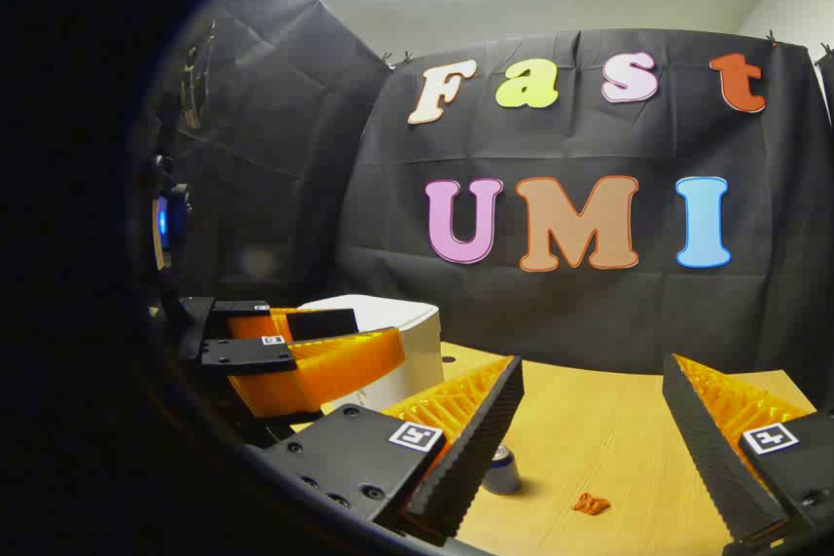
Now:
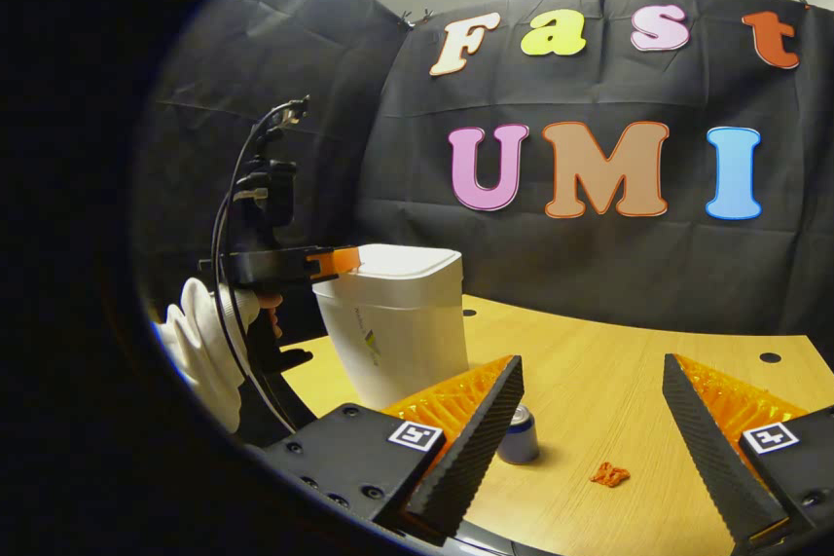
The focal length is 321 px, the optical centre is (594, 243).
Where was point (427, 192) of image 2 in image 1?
[406, 242]
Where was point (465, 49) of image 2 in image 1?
[442, 97]
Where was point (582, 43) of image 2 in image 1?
[554, 95]
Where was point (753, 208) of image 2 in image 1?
[723, 255]
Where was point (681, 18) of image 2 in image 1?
[650, 66]
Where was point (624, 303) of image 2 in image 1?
[600, 352]
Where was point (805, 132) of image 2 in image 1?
[772, 176]
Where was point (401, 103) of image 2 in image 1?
[380, 150]
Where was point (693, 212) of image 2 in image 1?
[664, 262]
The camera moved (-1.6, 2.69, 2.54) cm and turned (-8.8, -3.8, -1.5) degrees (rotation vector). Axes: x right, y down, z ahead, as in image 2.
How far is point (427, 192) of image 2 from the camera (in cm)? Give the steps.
Match in image 1: (406, 242)
Lens distortion: too large to triangulate
Estimated depth: about 101.7 cm
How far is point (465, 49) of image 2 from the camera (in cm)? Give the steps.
Match in image 1: (442, 97)
Lens distortion: too large to triangulate
Estimated depth: about 96.2 cm
